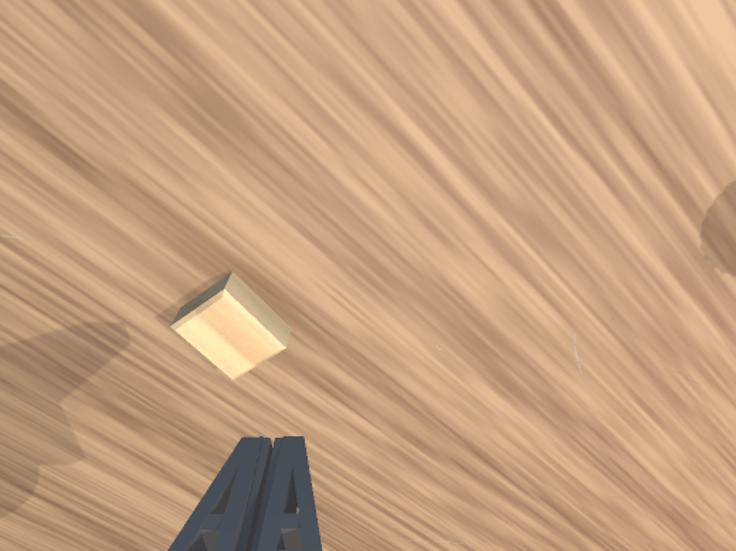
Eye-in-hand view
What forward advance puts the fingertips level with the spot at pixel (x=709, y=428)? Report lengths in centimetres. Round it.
about 7 cm
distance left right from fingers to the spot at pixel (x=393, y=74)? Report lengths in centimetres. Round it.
2 cm right
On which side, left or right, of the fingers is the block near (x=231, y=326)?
left
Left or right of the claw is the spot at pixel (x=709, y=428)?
right
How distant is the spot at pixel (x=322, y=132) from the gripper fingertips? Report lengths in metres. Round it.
about 0.08 m
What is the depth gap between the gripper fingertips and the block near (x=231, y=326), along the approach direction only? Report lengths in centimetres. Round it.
about 7 cm
